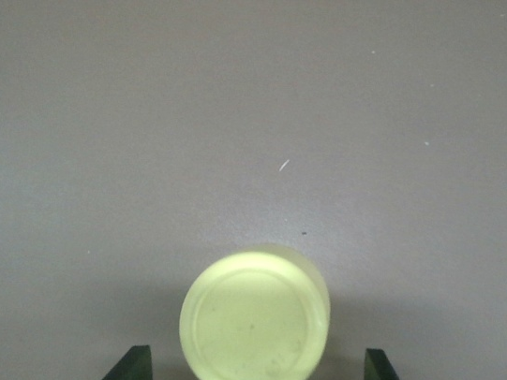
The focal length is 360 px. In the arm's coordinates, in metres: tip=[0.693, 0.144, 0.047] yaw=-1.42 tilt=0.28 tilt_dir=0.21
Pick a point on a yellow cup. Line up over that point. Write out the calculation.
Yellow cup: pixel (256, 323)
Where the gripper would land: (261, 357)
Offset right in the image: about 0.001 m
Offset up in the image: about 0.019 m
Image right, in the arm's axes = (cos(yaw), sin(yaw)) = (cos(-1.42), sin(-1.42)) = (0.150, -0.989)
Image up, in the arm's axes = (-sin(yaw), cos(yaw)) = (0.989, 0.150)
Move = offset right * image right + offset up * image up = 0.001 * (0.150, -0.989) + 0.019 * (0.989, 0.150) = (0.019, 0.002) m
New position = tip + move = (0.693, 0.144) + (0.019, 0.002) = (0.712, 0.146) m
Length of the move = sqrt(0.019^2 + 0.002^2) = 0.019 m
Lined up before the move (within 0.02 m)? 0.019 < 0.02, so yes
